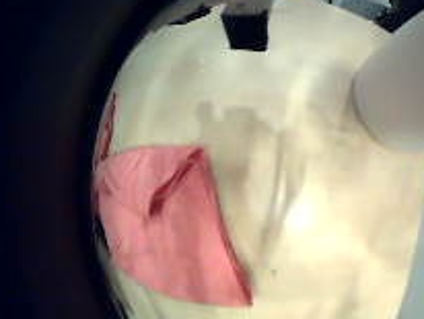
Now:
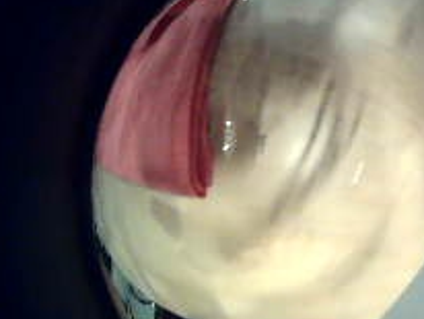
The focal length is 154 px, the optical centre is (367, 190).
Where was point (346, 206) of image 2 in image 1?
[328, 287]
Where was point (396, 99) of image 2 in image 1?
[338, 225]
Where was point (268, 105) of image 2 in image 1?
[270, 255]
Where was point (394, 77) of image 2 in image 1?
[332, 213]
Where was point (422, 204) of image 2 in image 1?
[380, 268]
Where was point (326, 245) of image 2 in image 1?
[323, 309]
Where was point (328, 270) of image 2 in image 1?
out of view
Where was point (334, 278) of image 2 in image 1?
out of view
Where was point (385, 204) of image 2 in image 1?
[352, 278]
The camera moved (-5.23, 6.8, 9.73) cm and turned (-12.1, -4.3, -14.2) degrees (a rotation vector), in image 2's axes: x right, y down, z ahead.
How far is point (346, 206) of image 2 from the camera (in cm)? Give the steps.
In image 1: (328, 287)
Lens distortion: too large to triangulate
Estimated depth ≈ 13.8 cm
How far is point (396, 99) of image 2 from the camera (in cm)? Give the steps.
In image 1: (338, 225)
Lens distortion: too large to triangulate
Estimated depth ≈ 11.3 cm
